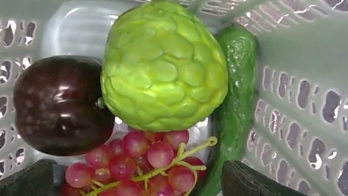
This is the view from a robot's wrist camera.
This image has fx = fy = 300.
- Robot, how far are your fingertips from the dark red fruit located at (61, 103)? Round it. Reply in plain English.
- Approximately 6 centimetres.
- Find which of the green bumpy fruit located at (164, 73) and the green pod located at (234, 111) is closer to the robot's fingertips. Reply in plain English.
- Should be the green bumpy fruit.
